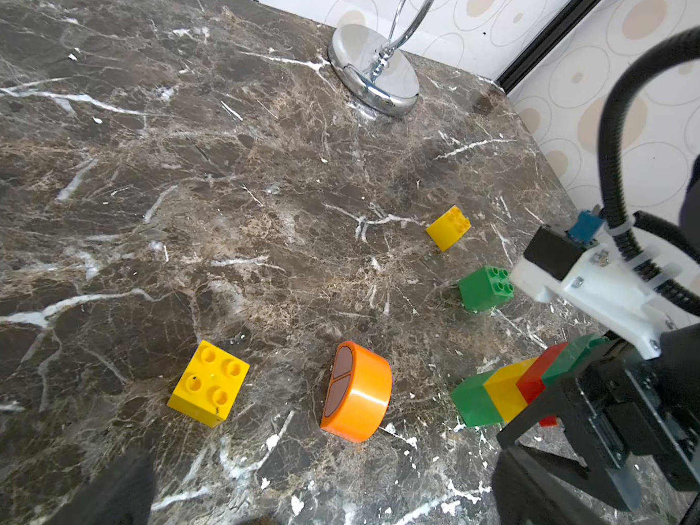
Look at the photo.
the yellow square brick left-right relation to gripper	Left.
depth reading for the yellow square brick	0.190 metres.
